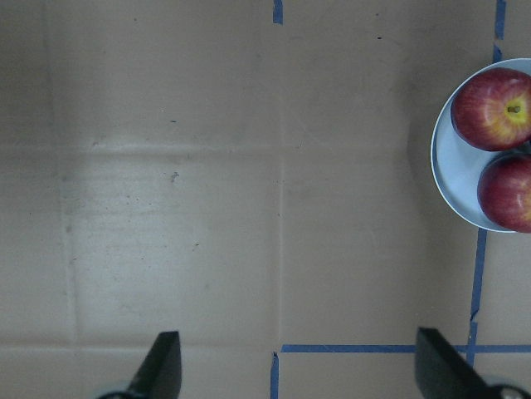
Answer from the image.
[request] I want to know the distance between the gripper fingertips and the plate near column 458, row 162. A rough figure will do. Use a full sentence.
[reply] The separation between the fingertips and the plate measures 34 cm.
